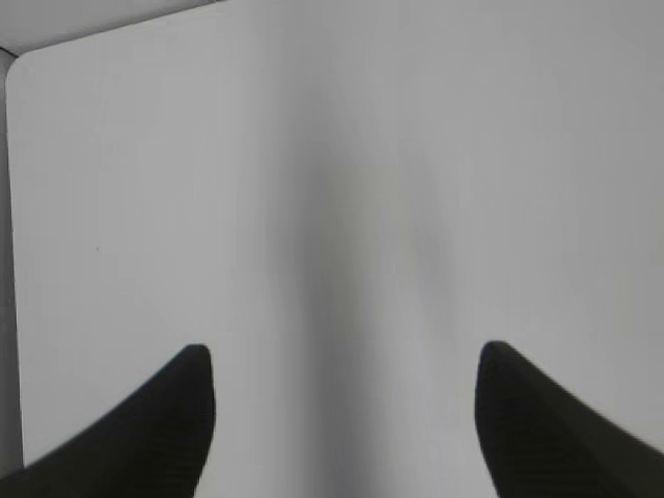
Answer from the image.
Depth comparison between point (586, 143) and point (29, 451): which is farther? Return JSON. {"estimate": "point (29, 451)"}
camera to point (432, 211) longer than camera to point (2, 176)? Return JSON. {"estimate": false}
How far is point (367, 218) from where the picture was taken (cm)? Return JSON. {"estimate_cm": 40}
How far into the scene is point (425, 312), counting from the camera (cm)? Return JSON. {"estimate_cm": 38}
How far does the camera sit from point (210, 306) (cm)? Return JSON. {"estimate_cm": 42}
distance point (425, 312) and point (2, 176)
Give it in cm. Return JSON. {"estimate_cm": 40}
